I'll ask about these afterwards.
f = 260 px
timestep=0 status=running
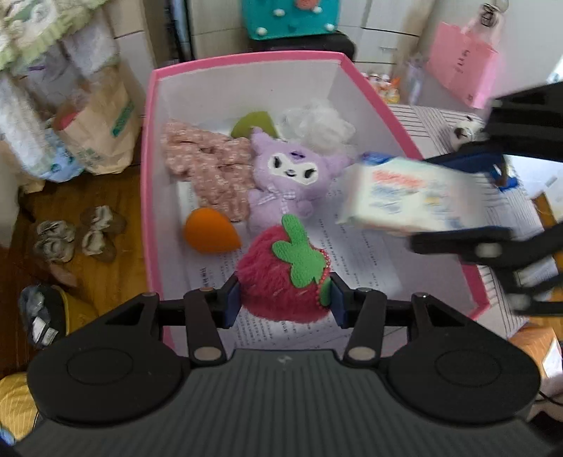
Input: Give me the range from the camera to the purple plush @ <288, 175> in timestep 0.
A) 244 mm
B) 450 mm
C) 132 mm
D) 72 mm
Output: A)
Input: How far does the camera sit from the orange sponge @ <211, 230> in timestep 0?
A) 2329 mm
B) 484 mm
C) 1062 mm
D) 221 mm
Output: D)
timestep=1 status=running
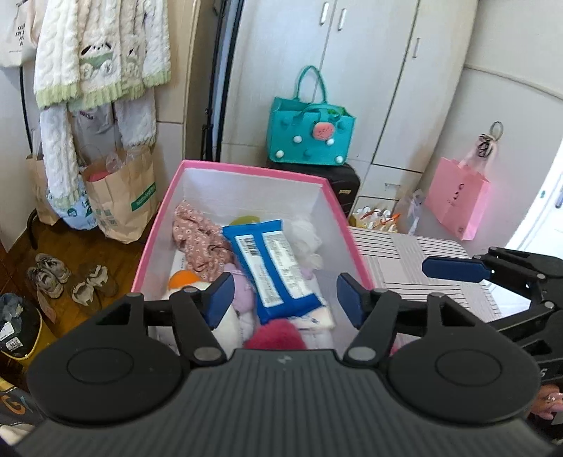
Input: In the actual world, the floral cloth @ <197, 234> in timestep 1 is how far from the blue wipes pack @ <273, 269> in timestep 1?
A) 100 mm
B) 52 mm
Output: A)
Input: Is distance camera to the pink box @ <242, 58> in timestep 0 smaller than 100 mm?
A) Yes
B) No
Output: B)
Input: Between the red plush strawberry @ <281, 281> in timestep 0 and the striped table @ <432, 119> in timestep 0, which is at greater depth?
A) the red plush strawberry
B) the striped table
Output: B)
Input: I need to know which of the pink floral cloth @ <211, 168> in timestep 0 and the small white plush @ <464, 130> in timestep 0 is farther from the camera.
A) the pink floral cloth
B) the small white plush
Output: B)
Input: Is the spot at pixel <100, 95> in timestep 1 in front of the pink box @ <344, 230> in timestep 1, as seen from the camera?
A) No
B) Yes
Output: A)
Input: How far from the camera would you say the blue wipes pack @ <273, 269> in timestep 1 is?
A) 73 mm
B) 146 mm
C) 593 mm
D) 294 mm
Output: D)
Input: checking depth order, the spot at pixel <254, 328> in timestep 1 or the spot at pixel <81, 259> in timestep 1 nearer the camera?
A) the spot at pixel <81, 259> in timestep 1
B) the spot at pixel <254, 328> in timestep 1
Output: B)
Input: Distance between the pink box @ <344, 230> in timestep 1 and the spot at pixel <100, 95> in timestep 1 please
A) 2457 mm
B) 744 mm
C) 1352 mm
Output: B)
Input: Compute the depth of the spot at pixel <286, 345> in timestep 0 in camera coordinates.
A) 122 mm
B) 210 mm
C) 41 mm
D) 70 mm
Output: B)
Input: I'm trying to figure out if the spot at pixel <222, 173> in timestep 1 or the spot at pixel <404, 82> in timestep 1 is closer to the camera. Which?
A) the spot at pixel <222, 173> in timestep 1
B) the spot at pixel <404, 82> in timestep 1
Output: A)
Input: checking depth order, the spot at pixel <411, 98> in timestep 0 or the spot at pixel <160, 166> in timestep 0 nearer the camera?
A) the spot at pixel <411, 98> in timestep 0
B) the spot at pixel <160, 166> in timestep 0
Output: B)
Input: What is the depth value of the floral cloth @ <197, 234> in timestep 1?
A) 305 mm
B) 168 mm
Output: A)
